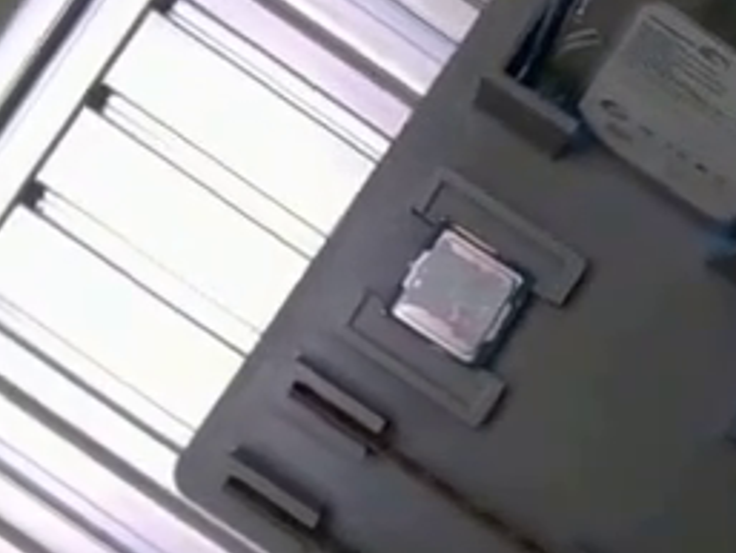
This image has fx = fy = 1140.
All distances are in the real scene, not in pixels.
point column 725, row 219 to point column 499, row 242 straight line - 7.1 cm
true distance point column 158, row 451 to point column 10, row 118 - 12.3 cm
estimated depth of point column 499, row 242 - 36.5 cm
